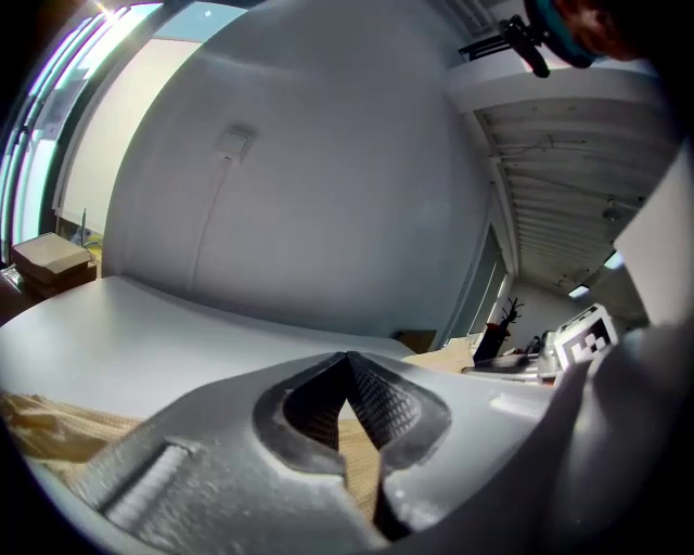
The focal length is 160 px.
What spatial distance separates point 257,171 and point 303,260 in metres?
0.34

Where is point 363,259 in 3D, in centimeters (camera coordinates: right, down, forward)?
(7.9, -6.1, 72.5)

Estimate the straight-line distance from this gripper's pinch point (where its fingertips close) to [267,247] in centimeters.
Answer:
51.4

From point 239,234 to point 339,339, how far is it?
0.50 meters

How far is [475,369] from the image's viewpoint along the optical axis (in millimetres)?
163

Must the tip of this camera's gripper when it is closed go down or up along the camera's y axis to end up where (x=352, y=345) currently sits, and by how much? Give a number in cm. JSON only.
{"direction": "down", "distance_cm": 20.5}

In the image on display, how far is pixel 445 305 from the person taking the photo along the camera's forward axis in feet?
4.26

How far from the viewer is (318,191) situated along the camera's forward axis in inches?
21.67

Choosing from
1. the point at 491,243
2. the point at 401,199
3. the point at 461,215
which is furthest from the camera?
the point at 491,243

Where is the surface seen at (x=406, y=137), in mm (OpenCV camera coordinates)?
(299, -682, 650)

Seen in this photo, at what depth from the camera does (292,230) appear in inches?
21.52

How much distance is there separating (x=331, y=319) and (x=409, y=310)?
567 millimetres

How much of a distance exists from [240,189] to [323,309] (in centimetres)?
54.8

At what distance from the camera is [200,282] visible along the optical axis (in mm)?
432

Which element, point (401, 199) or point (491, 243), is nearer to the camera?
point (401, 199)

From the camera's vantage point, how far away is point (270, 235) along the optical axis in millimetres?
516

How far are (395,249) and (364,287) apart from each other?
249 mm

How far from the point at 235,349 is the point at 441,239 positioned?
3.946 feet

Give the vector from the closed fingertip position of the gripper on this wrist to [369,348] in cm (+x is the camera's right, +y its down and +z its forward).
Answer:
(7.7, 22.7, 46.2)

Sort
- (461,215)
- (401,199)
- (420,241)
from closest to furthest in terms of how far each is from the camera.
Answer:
(401,199), (420,241), (461,215)

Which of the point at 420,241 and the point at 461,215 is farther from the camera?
the point at 461,215

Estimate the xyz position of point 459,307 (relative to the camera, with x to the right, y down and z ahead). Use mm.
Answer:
(1138, 344, 1441)

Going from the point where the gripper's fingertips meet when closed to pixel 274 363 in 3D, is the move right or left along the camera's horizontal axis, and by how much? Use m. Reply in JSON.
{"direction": "left", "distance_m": 0.174}

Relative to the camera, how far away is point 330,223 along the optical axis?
1.991ft

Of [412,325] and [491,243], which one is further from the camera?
[491,243]

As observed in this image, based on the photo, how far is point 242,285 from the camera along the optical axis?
506mm

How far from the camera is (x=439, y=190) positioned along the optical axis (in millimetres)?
869
